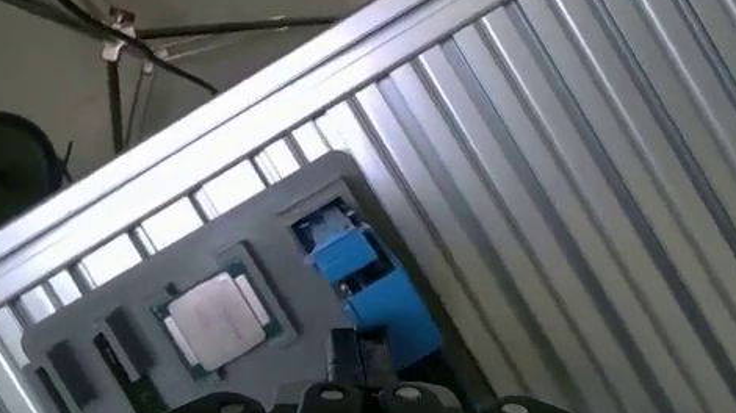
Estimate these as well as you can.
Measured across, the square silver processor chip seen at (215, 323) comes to 5 centimetres.
